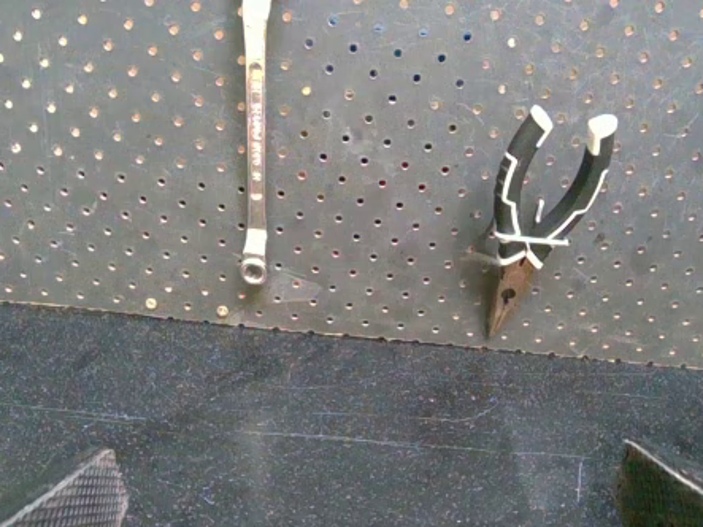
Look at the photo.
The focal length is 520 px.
[INFO] in-plane offset from the gripper axis to the pegboard at (51,159): 211 millimetres to the left / 2 millimetres up
[INFO] L/R of the wrench at (253,143) w.r.t. gripper: left
[INFO] Gripper-view vertical move to the wrench at (253,143): up
